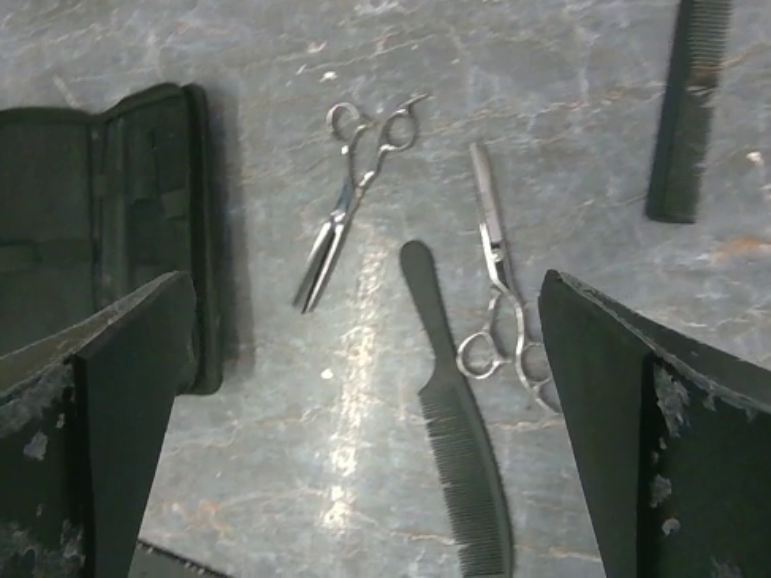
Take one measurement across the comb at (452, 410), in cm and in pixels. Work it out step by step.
True span ≈ 3.3 cm
Edges: (425, 417), (476, 405)
Apparent span = sqrt((476 - 425)^2 + (417 - 405)^2) = 52 px
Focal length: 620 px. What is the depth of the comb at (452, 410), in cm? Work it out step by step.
Depth = focal length * true span / apparent span = 620 * 3.3 / 52 = 39.3 cm
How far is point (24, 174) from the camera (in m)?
0.470
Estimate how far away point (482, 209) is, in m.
0.387
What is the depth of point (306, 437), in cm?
41.1
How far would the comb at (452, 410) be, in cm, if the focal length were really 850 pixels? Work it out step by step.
Depth = focal length * true span / apparent span = 850 * 3.3 / 52 = 53.9 cm
